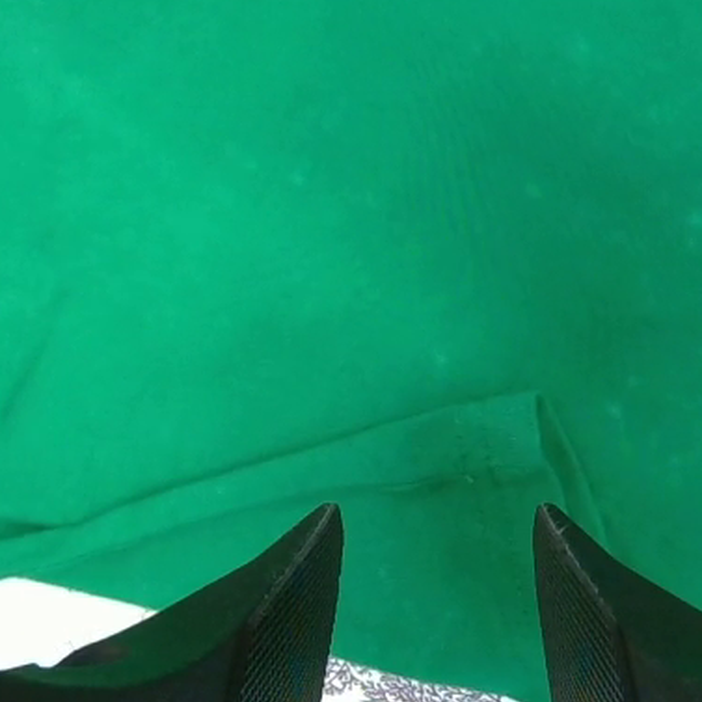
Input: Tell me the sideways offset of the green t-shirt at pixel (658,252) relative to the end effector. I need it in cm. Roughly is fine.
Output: right by 5
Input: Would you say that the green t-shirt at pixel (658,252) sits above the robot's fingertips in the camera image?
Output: yes
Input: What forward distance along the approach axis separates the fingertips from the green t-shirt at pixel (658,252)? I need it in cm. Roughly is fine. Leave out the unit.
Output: 5
